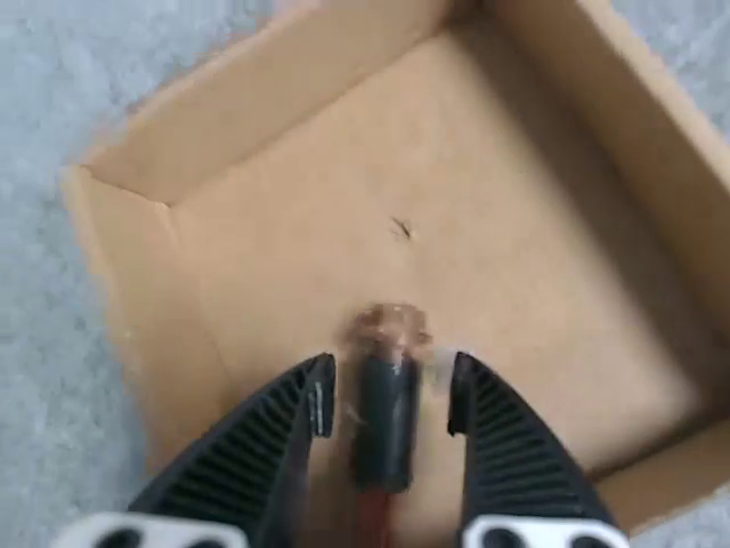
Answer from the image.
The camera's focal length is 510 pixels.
the surface at (x=218, y=19) depth	22 cm.
closer to viewer the surface at (x=262, y=504) vs the surface at (x=605, y=432)	The surface at (x=262, y=504).
the surface at (x=519, y=176) distance to camera	17 cm.
distance from camera to the surface at (x=642, y=257)	15 cm.
camera-nearest of the surface at (x=170, y=80) and the surface at (x=499, y=142)	The surface at (x=499, y=142).
spatial distance the surface at (x=499, y=142) to the surface at (x=218, y=19)	14 cm.
